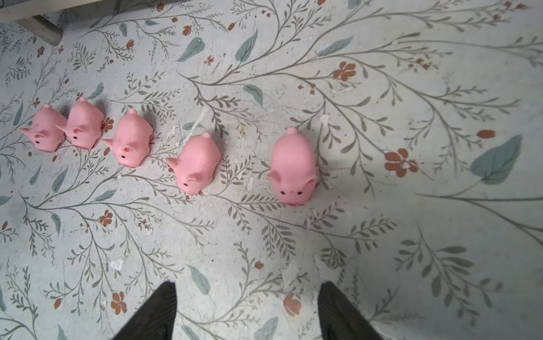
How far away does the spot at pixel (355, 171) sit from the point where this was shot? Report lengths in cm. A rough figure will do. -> 16
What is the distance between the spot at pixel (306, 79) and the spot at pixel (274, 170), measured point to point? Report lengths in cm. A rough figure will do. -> 8
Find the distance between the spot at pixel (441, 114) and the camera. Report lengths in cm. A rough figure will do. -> 16
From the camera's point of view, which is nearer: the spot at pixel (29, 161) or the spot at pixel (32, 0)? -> spot at pixel (32, 0)
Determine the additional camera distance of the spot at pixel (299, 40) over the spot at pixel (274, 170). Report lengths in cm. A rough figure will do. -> 4
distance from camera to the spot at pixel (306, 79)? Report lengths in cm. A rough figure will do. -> 18
